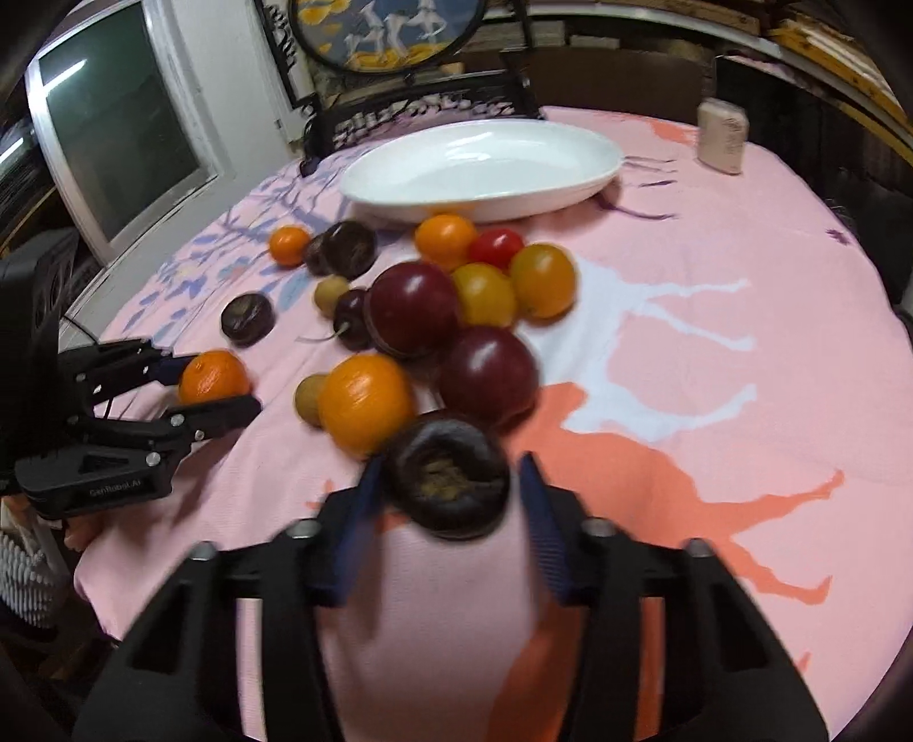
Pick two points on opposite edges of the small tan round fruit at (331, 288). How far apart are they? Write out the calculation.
True size: about 2.3 cm
Opposite edges: (319, 310), (339, 276)
Size in the image = sqrt((339 - 319)^2 + (310 - 276)^2) = 39 px
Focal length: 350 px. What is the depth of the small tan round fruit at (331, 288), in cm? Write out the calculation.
Distance = focal length * true size / size in the image = 350 * 2.3 / 39 = 20.6 cm
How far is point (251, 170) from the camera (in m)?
1.080
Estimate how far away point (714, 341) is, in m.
0.142
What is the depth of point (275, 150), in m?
1.125
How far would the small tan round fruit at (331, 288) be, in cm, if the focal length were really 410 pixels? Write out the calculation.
Distance = focal length * true size / size in the image = 410 * 2.3 / 39 = 24.2 cm
